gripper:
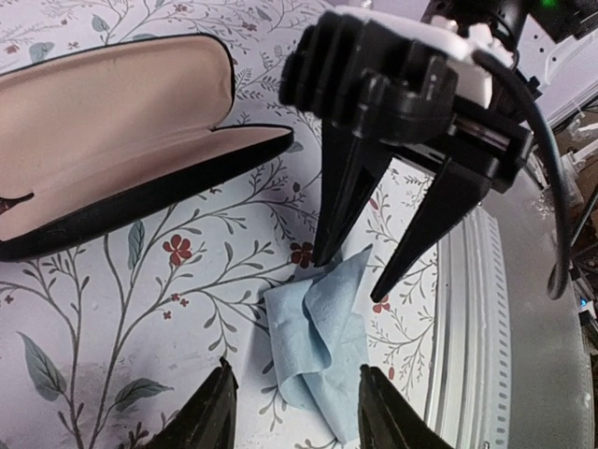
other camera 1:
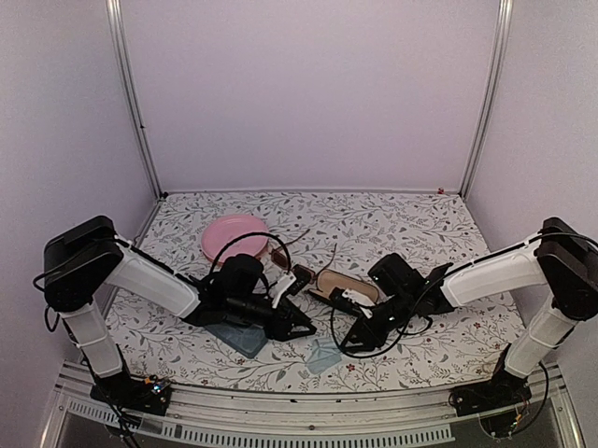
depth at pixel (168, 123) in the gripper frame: 7 inches
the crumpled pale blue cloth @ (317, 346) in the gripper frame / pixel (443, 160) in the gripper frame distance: 4 inches
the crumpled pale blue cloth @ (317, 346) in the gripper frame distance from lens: 6 inches
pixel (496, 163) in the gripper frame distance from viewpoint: 4 inches
